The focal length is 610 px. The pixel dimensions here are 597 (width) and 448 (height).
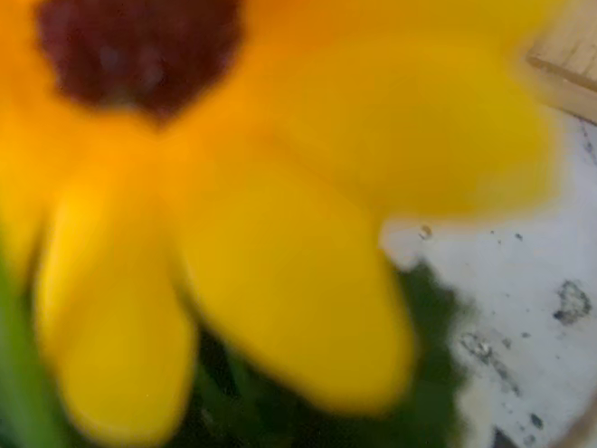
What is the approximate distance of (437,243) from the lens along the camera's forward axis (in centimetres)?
18.6

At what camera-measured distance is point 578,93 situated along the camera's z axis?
0.188 metres

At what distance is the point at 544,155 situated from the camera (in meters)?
0.060

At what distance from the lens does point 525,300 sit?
0.179 meters

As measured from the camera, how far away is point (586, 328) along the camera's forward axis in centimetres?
17.6

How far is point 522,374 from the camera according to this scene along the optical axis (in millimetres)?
171
